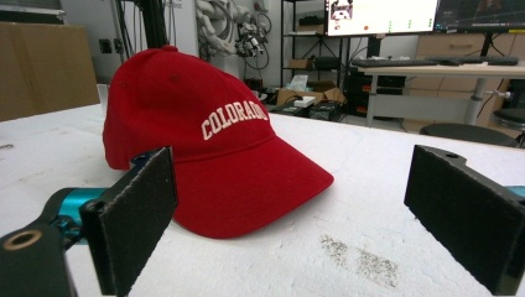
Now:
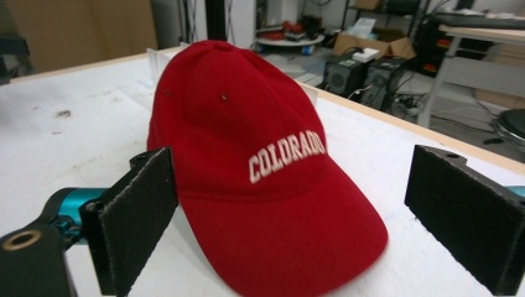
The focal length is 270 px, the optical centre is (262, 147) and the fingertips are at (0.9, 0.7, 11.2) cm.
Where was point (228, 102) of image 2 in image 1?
[177, 80]
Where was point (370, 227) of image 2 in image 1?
[315, 168]
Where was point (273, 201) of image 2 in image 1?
[226, 154]
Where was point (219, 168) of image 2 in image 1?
[175, 134]
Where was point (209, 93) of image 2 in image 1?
[160, 77]
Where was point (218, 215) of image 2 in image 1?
[177, 174]
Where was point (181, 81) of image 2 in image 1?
[134, 75]
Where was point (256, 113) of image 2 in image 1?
[204, 86]
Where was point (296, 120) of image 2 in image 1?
[239, 92]
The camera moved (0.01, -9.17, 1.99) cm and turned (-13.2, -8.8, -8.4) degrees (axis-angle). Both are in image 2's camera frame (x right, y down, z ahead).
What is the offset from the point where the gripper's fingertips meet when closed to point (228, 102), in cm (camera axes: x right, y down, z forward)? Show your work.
Same point in image 1: (177, 80)
Lens distortion: small
Corrected for the turn = (177, 80) rotated by (13.2, 8.8, 8.4) degrees = (231, 3)
Disparity in y = 3 - 102 = -99 px
Pixels from centre = 3 - 147 = -144 px
Depth = (focal length · move down - pixels from centre · move ahead) / disparity = (270 · (-9.17) - (-144) · 1.99) / (-99) = (-2475.9 - (-286.56)) / (-99) = -2189.34 / (-99) = 22.1 cm
Right of the camera = (x - centre x) · depth / focal length = (228 - 262) · 22.1 / 270 = -2.8 cm
Down from the camera = (y - centre y) · depth / focal length = (102 - 147) · 22.1 / 270 = -3.7 cm
From the fingertips = (right, down, depth) - fingertips = (-2.8, -3.7, 22.1) - (0.9, 0.7, 11.2) = (-3.7, -4.4, 10.9) cm
Between the fingers? no
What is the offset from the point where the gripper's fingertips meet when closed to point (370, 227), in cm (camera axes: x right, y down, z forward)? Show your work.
Same point in image 1: (315, 168)
Lens distortion: small
Corrected for the turn = (315, 168) rotated by (13.2, 8.8, 8.4) degrees = (361, 116)
Disparity in y = 116 - 227 = -111 px
Pixels from centre = 116 - 147 = -31 px
Depth = (focal length · move down - pixels from centre · move ahead) / disparity = (270 · (-9.17) - (-31) · 1.99) / (-111) = (-2475.9 - (-61.69)) / (-111) = -2414.21 / (-111) = 21.7 cm
Right of the camera = (x - centre x) · depth / focal length = (370 - 262) · 21.7 / 270 = 8.7 cm
Down from the camera = (y - centre y) · depth / focal length = (227 - 147) · 21.7 / 270 = 6.4 cm
From the fingertips = (right, down, depth) - fingertips = (8.7, 6.4, 21.7) - (0.9, 0.7, 11.2) = (7.8, 5.7, 10.5) cm
Between the fingers? no
